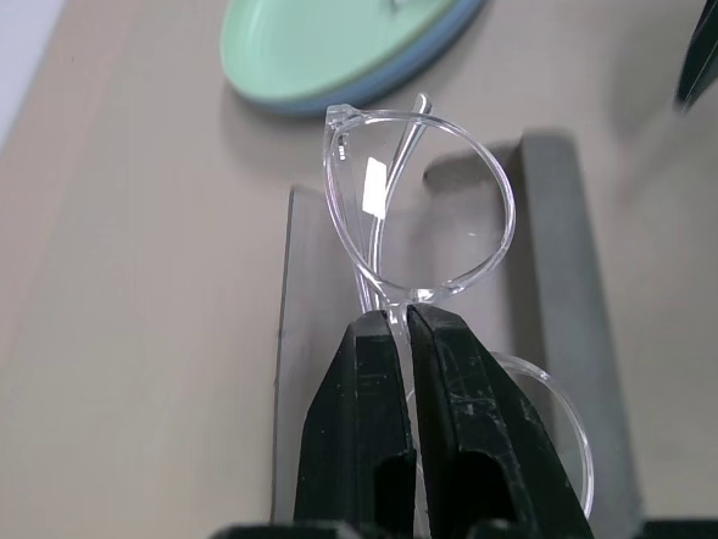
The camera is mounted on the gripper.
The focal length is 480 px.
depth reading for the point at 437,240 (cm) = 18.7
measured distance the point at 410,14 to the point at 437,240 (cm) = 15.1
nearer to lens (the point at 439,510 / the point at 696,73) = point at 439,510
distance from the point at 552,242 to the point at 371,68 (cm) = 13.6
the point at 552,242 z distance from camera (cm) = 17.1
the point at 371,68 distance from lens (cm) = 24.7
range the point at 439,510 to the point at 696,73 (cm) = 16.4
